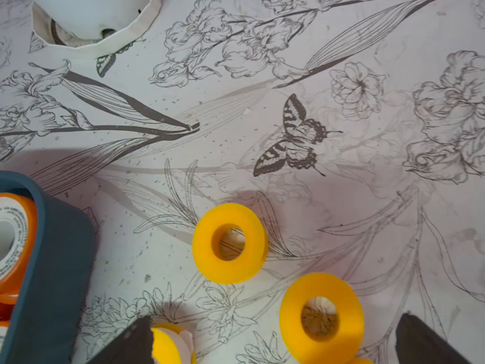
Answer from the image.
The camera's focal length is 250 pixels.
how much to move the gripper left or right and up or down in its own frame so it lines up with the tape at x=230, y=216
38 mm left, then 22 mm down
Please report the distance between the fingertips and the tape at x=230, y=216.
118 mm
